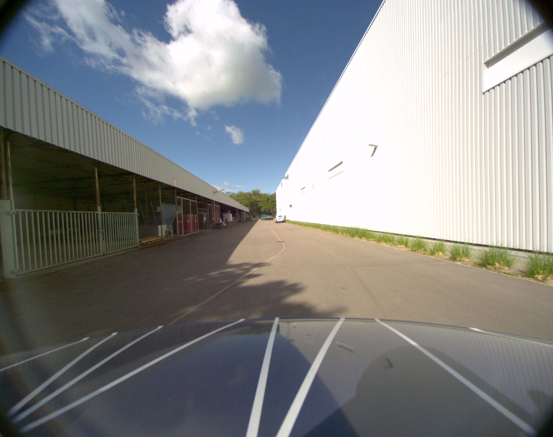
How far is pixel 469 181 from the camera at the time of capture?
24.4ft

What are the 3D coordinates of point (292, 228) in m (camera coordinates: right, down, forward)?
(1.83, 0.98, 24.13)

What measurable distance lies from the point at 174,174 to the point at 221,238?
5869 mm

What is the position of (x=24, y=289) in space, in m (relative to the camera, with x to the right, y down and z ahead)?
(-6.20, 1.69, 4.75)

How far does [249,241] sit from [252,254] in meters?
4.46

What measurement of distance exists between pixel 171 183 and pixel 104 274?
9.01m

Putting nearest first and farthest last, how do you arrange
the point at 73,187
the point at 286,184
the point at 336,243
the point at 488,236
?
the point at 488,236 → the point at 336,243 → the point at 73,187 → the point at 286,184

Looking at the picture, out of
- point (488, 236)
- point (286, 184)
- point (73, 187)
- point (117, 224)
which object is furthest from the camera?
point (286, 184)

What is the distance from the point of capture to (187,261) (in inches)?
305

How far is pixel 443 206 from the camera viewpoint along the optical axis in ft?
28.0

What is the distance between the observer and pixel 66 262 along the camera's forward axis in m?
6.50

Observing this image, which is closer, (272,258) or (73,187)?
(272,258)

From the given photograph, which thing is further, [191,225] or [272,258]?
[191,225]

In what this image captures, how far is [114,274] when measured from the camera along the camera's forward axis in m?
6.07

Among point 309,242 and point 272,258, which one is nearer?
point 272,258

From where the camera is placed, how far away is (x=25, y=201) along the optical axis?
17.0 metres

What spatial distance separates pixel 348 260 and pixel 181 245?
9.98 m

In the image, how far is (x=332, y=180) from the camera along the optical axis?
21563 mm

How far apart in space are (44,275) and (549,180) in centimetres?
1484

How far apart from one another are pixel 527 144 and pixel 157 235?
1800 centimetres

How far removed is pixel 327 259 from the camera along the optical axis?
7.37 meters

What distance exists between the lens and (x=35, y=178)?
13.6 m

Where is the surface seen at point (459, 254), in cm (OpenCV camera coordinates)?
(516, 95, 551)
